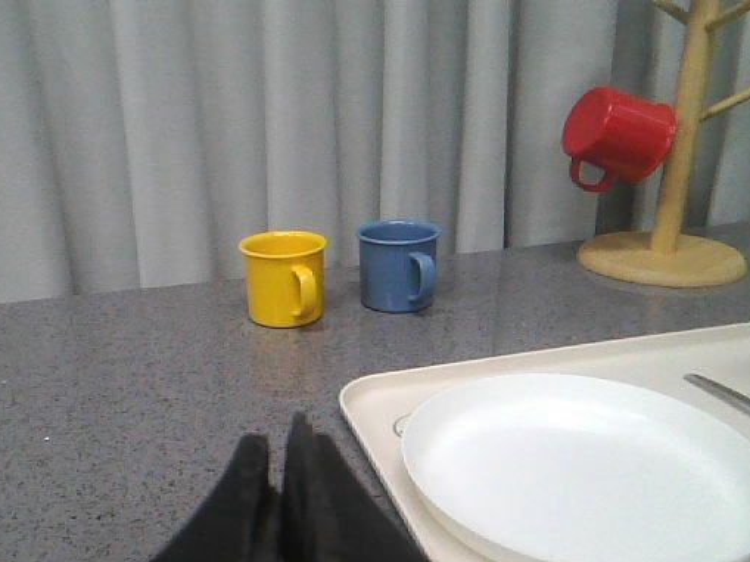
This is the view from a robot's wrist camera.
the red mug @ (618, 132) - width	9.7 cm.
